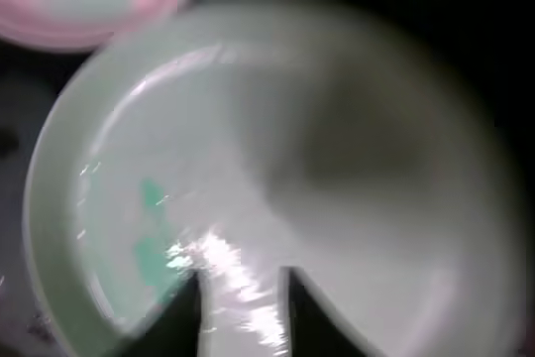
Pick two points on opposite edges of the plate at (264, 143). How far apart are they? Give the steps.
Real size ≈ 20.0 cm
Edges: (27, 181), (507, 181)
Apparent size = 507 − 27 = 480 px
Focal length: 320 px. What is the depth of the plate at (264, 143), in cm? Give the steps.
Depth = focal length × real size ÷ apparent size = 320 × 20.0 ÷ 480 = 13.3 cm
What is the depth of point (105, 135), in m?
0.140
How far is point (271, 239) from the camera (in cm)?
13.3
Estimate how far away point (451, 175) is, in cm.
11.5
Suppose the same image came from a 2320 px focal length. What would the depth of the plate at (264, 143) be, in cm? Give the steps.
Depth = focal length × real size ÷ apparent size = 2320 × 20.0 ÷ 480 = 96.7 cm
